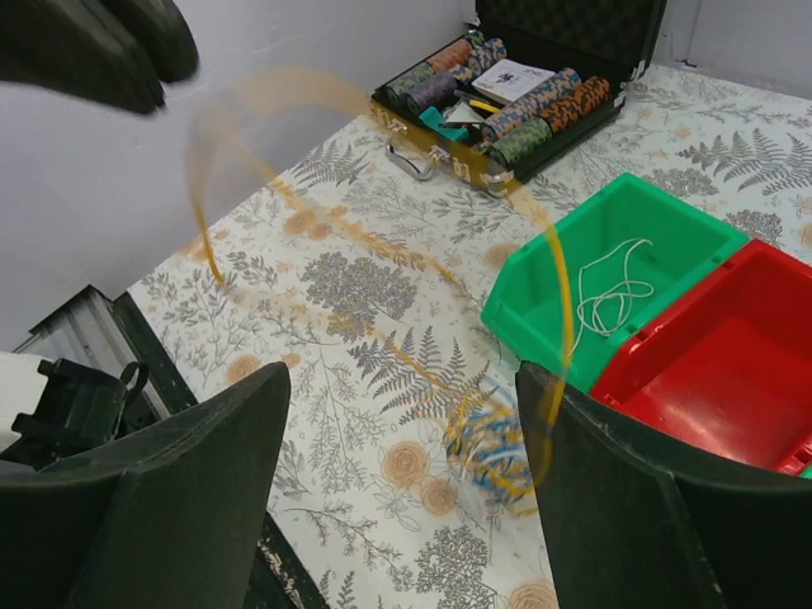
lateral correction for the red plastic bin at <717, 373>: 25.1 cm to the right
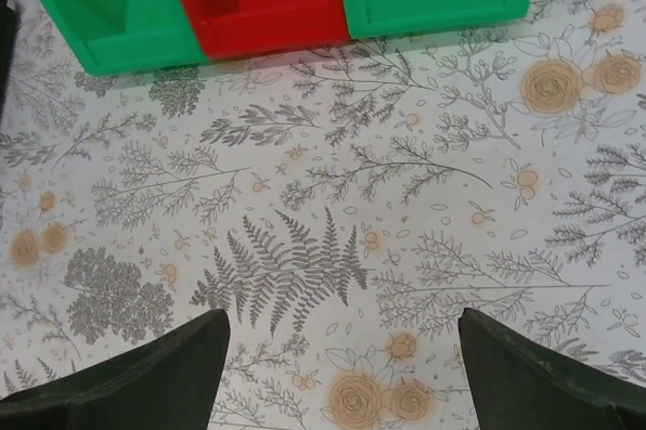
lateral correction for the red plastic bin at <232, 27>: 8.7 cm to the left
